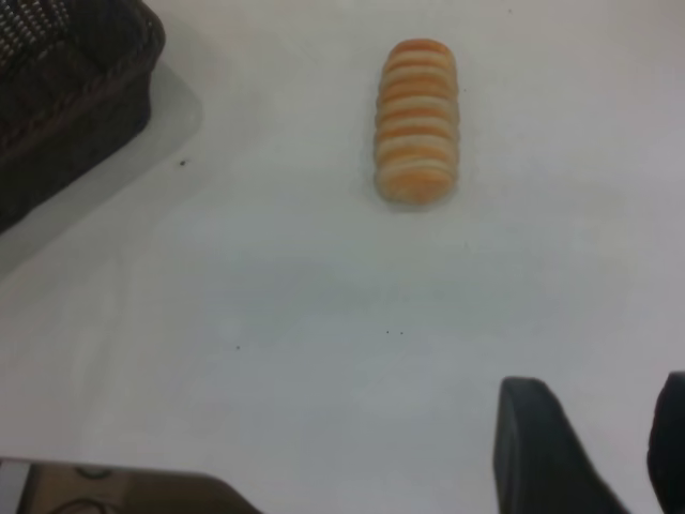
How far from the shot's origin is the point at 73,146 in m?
0.500

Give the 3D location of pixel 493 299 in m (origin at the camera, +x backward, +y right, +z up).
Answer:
(-0.463, 0.112, -0.026)

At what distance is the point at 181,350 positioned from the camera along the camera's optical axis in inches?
18.56

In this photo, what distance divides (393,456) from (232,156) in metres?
0.276

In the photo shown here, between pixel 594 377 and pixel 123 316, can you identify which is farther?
pixel 123 316

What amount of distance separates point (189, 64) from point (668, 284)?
1.428ft

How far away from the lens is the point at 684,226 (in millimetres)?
473

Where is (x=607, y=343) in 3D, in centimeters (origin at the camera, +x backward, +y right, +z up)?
(-44.0, 18.1, -5.4)

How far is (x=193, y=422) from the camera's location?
1.464ft

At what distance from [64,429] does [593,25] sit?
533mm

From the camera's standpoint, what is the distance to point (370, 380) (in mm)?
446

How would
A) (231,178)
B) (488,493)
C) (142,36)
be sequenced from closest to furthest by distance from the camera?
(488,493)
(142,36)
(231,178)

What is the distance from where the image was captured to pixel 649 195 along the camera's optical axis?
0.487 meters

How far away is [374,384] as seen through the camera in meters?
0.445

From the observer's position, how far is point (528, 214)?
1.610ft

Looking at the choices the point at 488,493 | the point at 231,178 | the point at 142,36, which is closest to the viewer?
the point at 488,493

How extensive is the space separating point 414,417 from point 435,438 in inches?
0.74

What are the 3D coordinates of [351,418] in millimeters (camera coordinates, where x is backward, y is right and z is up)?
(-436, 10, -104)

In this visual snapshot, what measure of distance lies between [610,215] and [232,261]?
0.284m

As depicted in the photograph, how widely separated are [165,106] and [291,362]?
268 mm

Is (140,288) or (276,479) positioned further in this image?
(140,288)

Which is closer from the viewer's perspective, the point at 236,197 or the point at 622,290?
the point at 622,290

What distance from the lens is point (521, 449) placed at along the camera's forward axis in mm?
96
